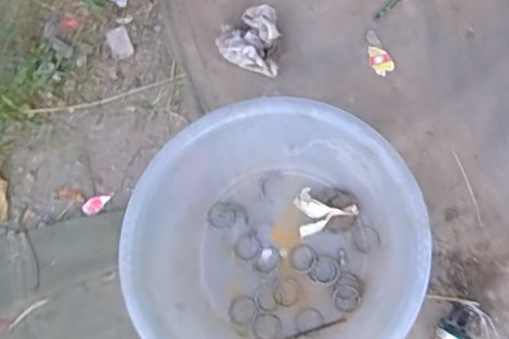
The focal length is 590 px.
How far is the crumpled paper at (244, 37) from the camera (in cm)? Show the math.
Edge pixels: (266, 3), (266, 76)
Real span ≈ 10.3 cm
Span in the image = 76 - 3 = 73 px
Depth = focal length × real span / span in the image = 590 × 10.3 / 73 = 83.2 cm
